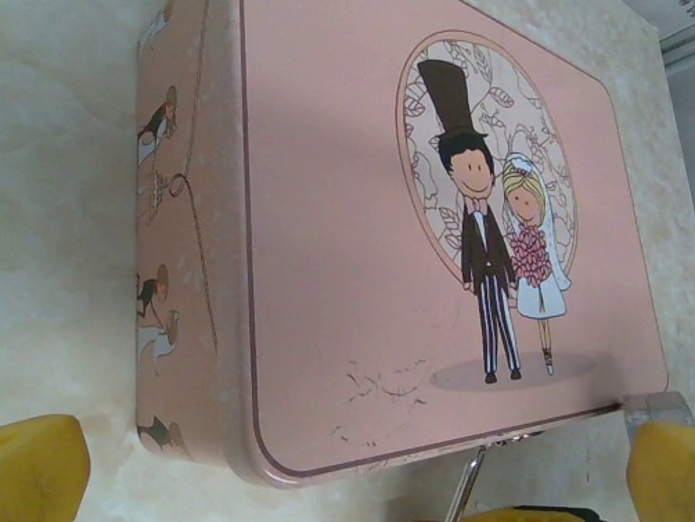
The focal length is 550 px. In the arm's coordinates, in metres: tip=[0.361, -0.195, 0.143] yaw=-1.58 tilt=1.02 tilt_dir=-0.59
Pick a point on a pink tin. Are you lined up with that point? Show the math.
Pink tin: at (392, 267)
Going straight down, the gripper lands at: (222, 443)
Offset right in the picture ≈ 0.050 m
Offset up in the picture ≈ 0.051 m
Picture right, in the arm's axes = (cos(yaw), sin(yaw)) = (cos(-1.58), sin(-1.58)) = (-0.009, -1.000)
Picture up, in the arm's axes = (-sin(yaw), cos(yaw)) = (1.000, -0.009)
Move = offset right × picture right + offset up × picture up = 0.050 × (-0.009, -1.000) + 0.051 × (1.000, -0.009) = (0.051, -0.050) m
Goal = tip + move = (0.361, -0.195) + (0.051, -0.050) = (0.412, -0.245) m
Length of the move = √(0.051² + (-0.050)²) = 0.071 m
Lined up (within 0.02 m)? 0.071 ≥ 0.02, so no
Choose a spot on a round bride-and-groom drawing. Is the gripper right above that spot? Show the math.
Round bride-and-groom drawing: at (488, 171)
Going straight down, the gripper lands at: (222, 443)
Offset right in the picture ≈ 0.100 m
Offset up in the picture ≈ 0.100 m
Picture right, in the arm's axes = (cos(yaw), sin(yaw)) = (cos(-1.58), sin(-1.58)) = (-0.009, -1.000)
Picture up, in the arm's axes = (-sin(yaw), cos(yaw)) = (1.000, -0.009)
Move = offset right × picture right + offset up × picture up = 0.100 × (-0.009, -1.000) + 0.100 × (1.000, -0.009) = (0.099, -0.101) m
Goal = tip + move = (0.361, -0.195) + (0.099, -0.101) = (0.460, -0.296) m
Length of the move = √(0.099² + (-0.101)²) = 0.141 m
Lined up (within 0.02 m)? 0.141 ≥ 0.02, so no
